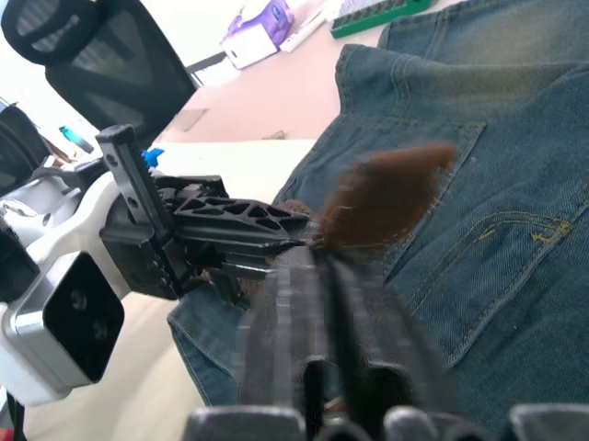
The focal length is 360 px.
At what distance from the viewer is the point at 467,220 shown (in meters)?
0.213

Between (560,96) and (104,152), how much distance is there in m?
0.257

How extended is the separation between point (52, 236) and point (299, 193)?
8.07 inches

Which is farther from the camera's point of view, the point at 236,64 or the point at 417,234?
the point at 236,64

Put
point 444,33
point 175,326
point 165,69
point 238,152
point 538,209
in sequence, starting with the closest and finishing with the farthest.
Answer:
1. point 538,209
2. point 175,326
3. point 444,33
4. point 238,152
5. point 165,69

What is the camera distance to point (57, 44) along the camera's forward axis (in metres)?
0.901

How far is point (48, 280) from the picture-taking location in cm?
12.1

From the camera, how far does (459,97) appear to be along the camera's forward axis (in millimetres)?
282

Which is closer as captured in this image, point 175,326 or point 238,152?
point 175,326

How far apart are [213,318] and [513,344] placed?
0.606 ft

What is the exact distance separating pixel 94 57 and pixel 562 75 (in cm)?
104.4

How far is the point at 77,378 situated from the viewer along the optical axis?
0.410ft

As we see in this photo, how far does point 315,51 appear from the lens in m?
0.512

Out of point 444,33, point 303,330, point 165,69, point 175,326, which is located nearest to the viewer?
point 303,330

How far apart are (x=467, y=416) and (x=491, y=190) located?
0.128 metres

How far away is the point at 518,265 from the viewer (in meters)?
0.181

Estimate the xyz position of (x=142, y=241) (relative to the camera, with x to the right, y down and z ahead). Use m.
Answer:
(-0.061, 0.010, 0.143)

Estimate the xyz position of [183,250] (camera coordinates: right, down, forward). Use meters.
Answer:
(-0.050, 0.015, 0.160)

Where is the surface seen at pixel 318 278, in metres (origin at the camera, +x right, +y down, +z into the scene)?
(0.005, 0.013, 0.077)

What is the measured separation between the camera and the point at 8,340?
0.109m

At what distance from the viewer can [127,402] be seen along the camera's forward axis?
0.291 meters

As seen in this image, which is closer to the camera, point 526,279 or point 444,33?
point 526,279

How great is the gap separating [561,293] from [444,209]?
0.081 meters
